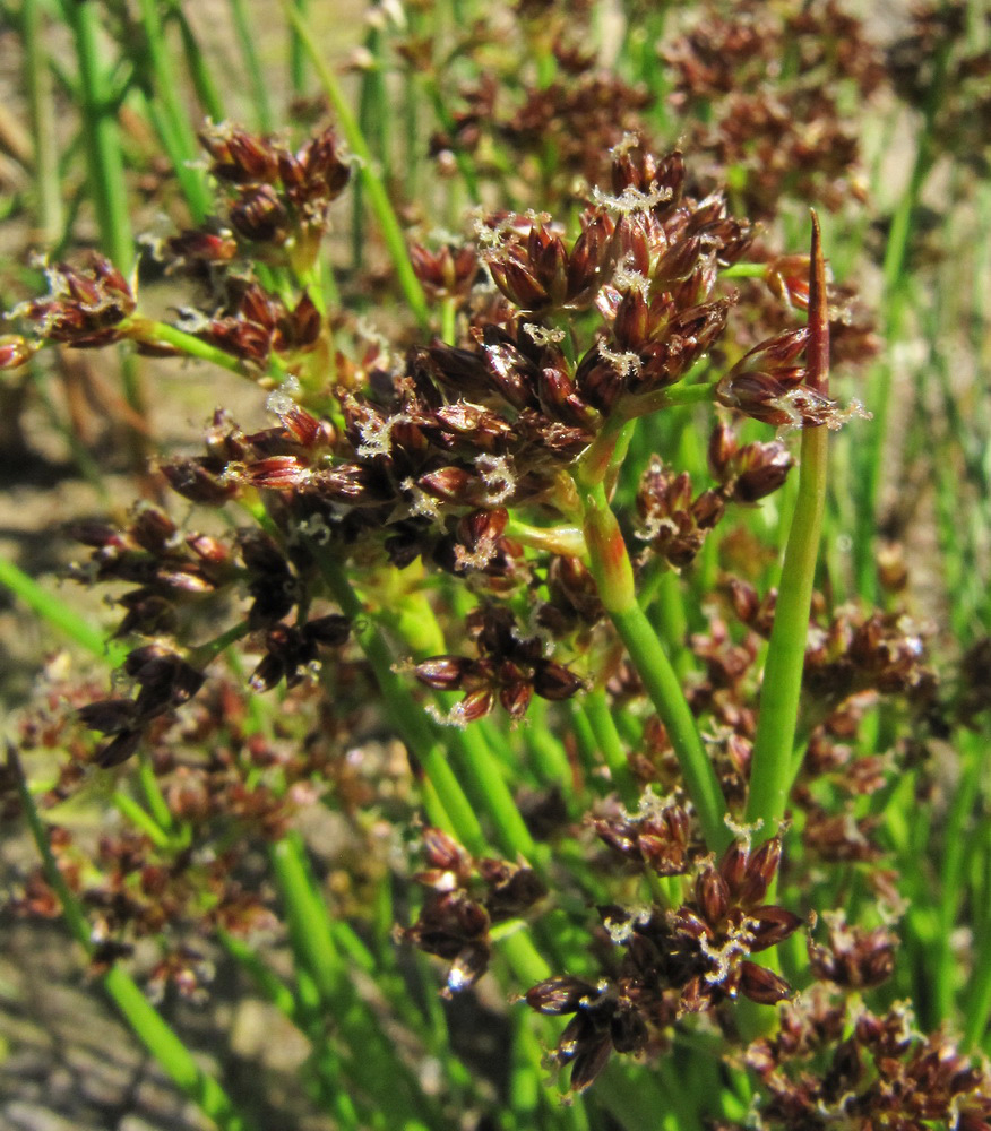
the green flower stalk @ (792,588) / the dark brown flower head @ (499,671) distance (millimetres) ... 18
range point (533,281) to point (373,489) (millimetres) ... 12
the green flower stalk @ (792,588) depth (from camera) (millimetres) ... 69
